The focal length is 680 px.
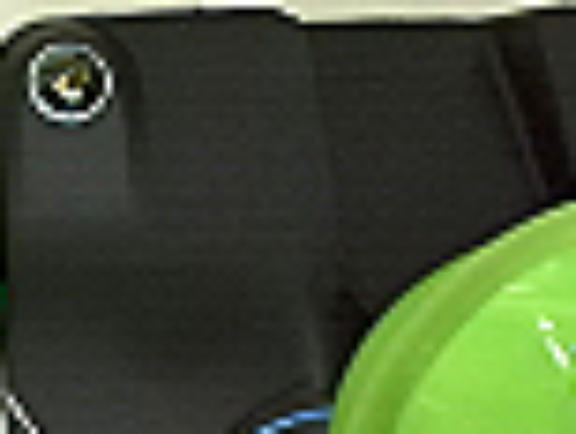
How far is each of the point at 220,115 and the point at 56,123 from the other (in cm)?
11.2

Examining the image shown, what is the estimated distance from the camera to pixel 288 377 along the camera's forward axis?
431 mm

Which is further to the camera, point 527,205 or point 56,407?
point 527,205

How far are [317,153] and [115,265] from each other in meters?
0.160

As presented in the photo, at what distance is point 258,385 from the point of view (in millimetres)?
426

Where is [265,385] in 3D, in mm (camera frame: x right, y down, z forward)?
(-15, 105, 427)

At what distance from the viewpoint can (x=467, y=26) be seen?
1.977ft

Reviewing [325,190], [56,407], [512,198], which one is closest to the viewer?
[56,407]

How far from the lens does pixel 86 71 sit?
0.438m

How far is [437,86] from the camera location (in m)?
0.572

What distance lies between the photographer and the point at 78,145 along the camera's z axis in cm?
43.6

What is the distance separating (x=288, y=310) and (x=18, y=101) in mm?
224

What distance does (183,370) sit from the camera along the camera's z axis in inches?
16.48

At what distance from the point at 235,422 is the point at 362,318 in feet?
0.354

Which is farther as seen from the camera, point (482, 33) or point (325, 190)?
point (482, 33)

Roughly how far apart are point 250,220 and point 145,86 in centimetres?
11.8

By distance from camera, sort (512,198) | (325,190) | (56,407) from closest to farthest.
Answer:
1. (56,407)
2. (325,190)
3. (512,198)

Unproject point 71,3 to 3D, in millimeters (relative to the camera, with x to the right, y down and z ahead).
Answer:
(-241, -238, 727)

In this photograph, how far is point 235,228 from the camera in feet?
1.483

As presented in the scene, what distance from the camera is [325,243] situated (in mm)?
464

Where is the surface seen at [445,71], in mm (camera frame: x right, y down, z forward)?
(127, -120, 579)

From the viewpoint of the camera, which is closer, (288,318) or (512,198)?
(288,318)

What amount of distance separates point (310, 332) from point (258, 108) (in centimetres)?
15.9
